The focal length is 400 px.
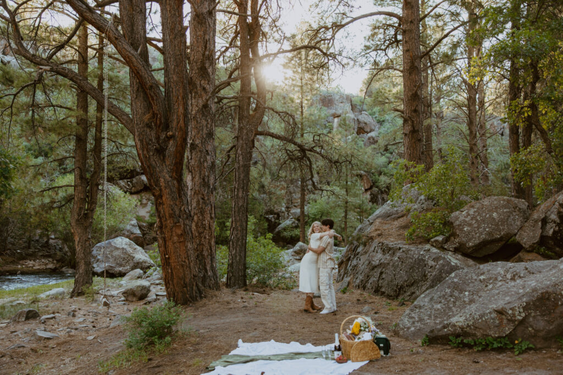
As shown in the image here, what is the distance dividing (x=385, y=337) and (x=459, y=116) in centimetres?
1702

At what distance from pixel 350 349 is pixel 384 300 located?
146 inches

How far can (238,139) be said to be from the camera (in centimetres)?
987

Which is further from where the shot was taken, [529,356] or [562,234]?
[562,234]

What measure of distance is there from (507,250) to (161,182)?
627 centimetres

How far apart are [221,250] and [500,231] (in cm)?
692

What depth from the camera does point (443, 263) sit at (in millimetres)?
7109

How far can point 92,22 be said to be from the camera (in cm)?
616

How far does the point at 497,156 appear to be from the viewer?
931 inches

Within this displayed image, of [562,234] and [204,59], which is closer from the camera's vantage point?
[562,234]

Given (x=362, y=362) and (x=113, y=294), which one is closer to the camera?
(x=362, y=362)

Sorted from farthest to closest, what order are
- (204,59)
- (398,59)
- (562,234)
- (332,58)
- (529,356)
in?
1. (398,59)
2. (332,58)
3. (204,59)
4. (562,234)
5. (529,356)

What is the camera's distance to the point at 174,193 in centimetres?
676

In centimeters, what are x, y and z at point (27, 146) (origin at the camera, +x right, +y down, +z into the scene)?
(-1571, -255, 2475)

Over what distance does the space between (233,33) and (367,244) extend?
6826 mm

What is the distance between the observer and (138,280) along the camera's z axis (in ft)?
43.1

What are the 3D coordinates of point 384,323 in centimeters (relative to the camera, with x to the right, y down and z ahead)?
(153, 203, 596)

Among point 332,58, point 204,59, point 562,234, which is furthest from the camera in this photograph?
point 332,58

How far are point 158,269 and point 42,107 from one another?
6.28 metres

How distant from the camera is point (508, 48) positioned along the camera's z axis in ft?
23.5

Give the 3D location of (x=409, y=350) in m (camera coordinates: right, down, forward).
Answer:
(1.44, 1.83, 4.50)

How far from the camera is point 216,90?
8.38 m

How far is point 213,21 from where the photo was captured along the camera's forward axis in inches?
341
